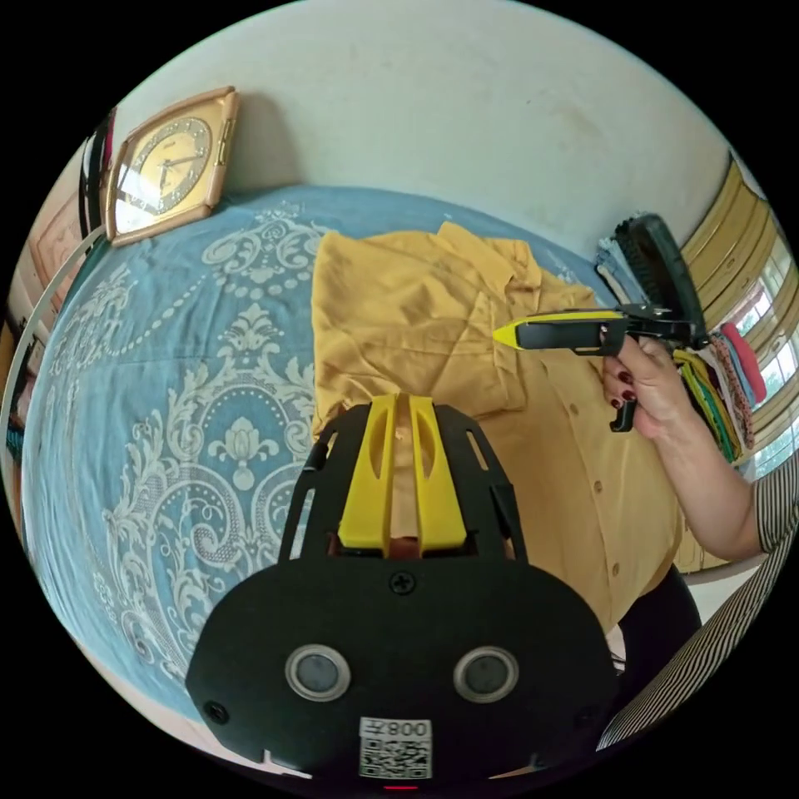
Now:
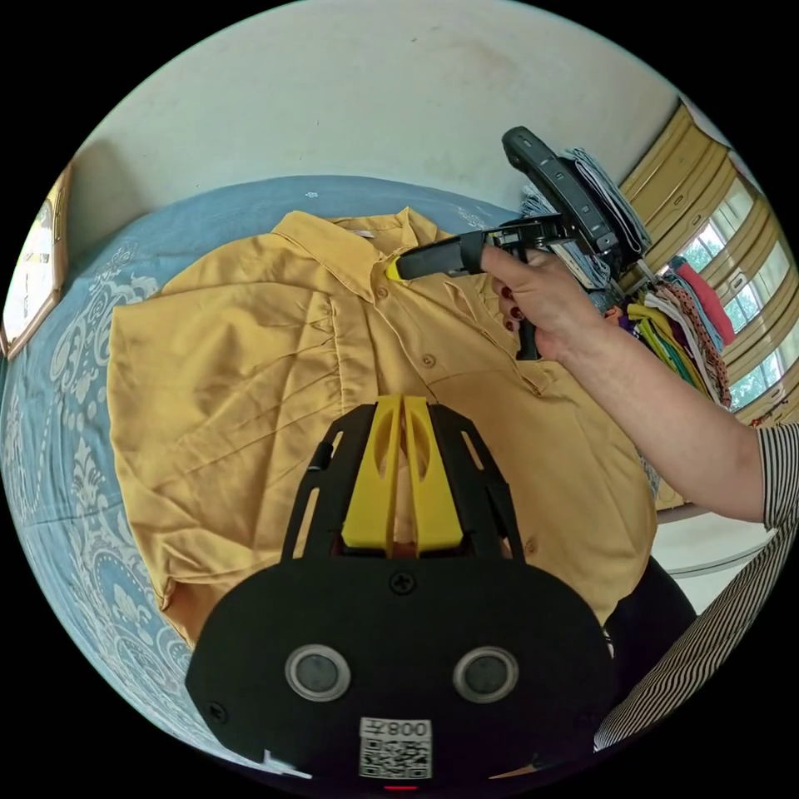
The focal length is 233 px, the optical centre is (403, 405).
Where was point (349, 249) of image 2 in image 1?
[492, 259]
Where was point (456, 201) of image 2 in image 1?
[546, 245]
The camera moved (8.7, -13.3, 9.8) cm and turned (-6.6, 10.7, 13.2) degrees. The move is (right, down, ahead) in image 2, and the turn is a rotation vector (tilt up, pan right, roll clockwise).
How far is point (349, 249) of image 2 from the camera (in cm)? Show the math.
Match in image 1: (492, 259)
Lens distortion: too large to triangulate
Estimated depth ~ 22.4 cm
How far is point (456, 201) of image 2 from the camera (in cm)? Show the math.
Match in image 1: (546, 245)
Lens distortion: too large to triangulate
Estimated depth ~ 49.9 cm
